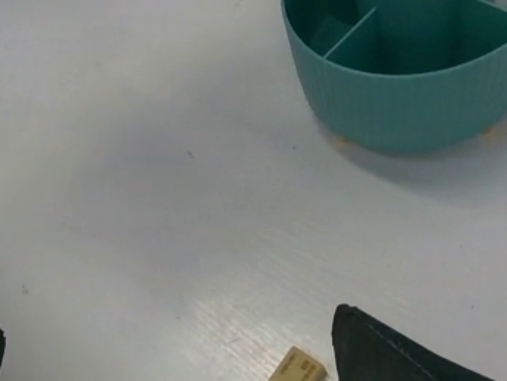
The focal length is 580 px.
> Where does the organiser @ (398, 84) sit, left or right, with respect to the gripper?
right
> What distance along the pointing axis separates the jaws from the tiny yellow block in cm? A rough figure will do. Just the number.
8
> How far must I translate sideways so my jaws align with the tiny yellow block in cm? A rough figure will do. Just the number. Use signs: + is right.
7
